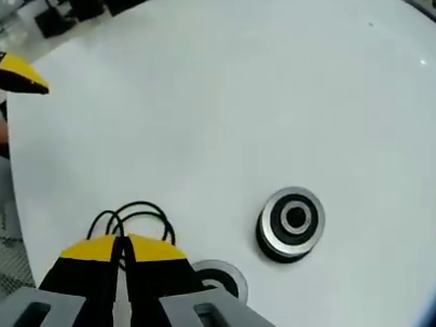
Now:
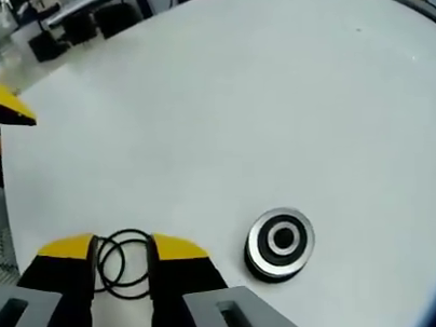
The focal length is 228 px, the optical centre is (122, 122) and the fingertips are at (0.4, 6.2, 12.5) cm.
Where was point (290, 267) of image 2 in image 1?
[301, 248]
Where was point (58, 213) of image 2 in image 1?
[68, 185]
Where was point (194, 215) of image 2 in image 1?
[206, 191]
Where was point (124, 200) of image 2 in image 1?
[135, 173]
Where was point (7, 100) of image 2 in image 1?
[18, 68]
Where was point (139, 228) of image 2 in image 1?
[150, 200]
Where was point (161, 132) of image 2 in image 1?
[172, 107]
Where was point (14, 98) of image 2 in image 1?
[26, 66]
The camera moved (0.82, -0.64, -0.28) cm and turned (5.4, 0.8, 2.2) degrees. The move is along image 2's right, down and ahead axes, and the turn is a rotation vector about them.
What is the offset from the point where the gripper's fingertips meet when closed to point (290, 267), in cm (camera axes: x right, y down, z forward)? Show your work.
In image 1: (301, 248)
Lens distortion: too large to triangulate
Depth by eye ~ 7.6 cm
Right of the camera ~ 8.7 cm
Down from the camera ~ 7.6 cm
From the fingertips = (right, down, depth) - fingertips = (8.7, 7.6, 7.6) - (0.4, 6.2, 12.5) = (8.3, 1.4, -4.9) cm
Would closing now pinch that exact spot? no
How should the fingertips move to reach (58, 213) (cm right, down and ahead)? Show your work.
In image 1: (68, 185)
Lens distortion: too large to triangulate
Depth by eye ~ 18.7 cm
Right of the camera ~ -5.7 cm
Down from the camera ~ 8.1 cm
From the fingertips = (right, down, depth) - fingertips = (-5.7, 8.1, 18.7) - (0.4, 6.2, 12.5) = (-6.1, 1.9, 6.2) cm
Would closing now pinch that exact spot? no
